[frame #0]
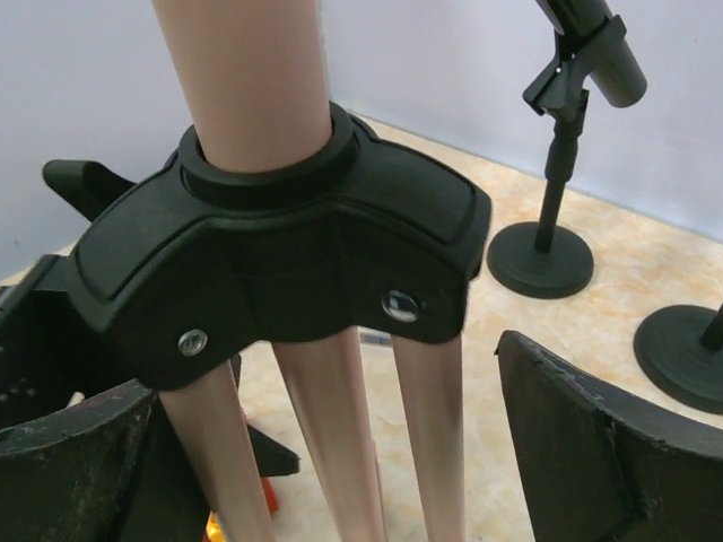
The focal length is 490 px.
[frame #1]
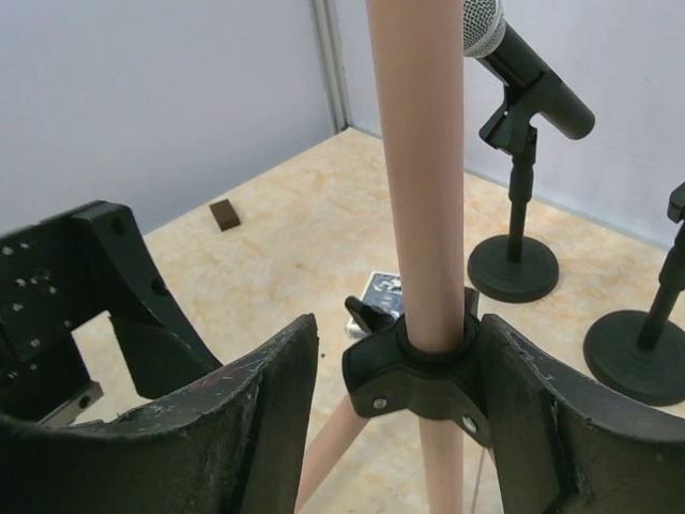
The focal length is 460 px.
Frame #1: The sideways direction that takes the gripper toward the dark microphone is right.
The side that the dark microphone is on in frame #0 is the right.
